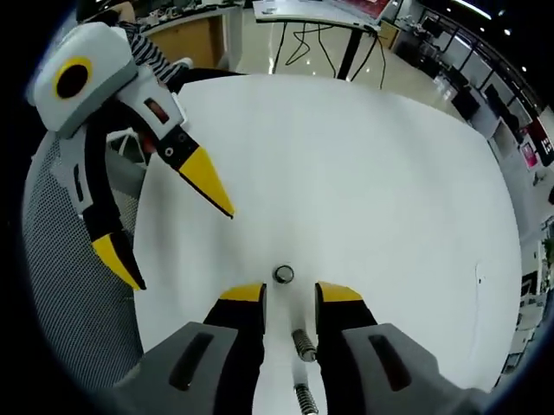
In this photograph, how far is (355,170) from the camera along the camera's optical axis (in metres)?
0.24

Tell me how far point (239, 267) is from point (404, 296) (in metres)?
0.21

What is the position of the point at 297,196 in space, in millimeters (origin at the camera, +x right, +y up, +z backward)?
(16, 11, -220)

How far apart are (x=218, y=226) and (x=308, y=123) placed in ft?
0.68

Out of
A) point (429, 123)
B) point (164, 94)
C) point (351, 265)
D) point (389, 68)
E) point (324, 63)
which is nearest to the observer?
point (164, 94)

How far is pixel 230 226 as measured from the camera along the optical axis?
0.20m

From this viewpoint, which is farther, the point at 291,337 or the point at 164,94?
the point at 291,337

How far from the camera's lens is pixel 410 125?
0.31 m

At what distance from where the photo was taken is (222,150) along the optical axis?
0.24m

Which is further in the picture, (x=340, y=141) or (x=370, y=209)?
(x=340, y=141)

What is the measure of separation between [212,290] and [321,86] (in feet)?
1.31

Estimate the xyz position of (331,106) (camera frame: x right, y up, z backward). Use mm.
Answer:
(89, 182, -295)

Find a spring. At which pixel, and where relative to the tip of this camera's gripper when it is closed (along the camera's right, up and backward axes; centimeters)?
[301, 344], offset (1.1, -5.7, 0.3)

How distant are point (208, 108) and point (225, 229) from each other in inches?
8.81

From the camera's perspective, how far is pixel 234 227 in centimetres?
19.9

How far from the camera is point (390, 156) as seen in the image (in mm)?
263

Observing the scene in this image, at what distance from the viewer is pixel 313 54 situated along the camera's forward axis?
5.413 feet

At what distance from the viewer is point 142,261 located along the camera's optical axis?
17.1 cm
